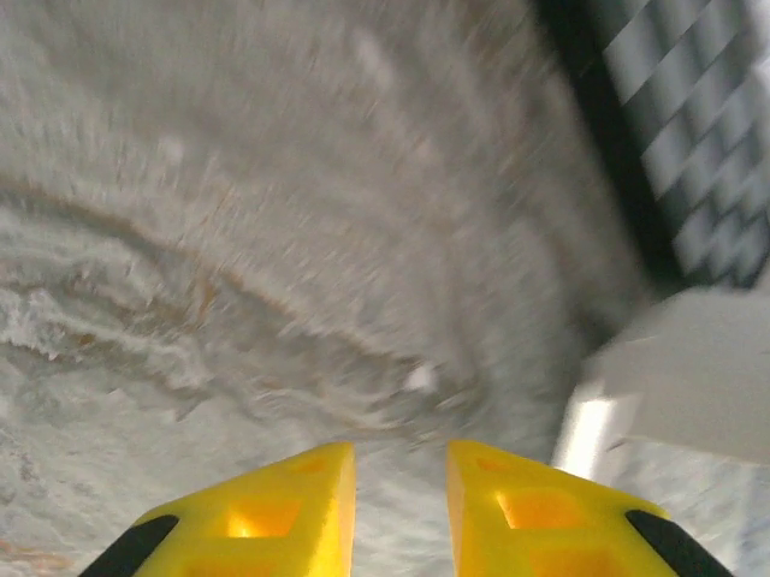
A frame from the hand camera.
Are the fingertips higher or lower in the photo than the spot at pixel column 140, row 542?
Higher.
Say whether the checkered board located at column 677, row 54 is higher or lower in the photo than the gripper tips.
Higher.
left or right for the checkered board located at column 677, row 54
Right.
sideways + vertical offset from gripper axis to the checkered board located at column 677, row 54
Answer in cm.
Right 20.5 cm / up 8.0 cm.
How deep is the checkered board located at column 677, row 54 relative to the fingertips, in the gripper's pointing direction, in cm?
31.7 cm.
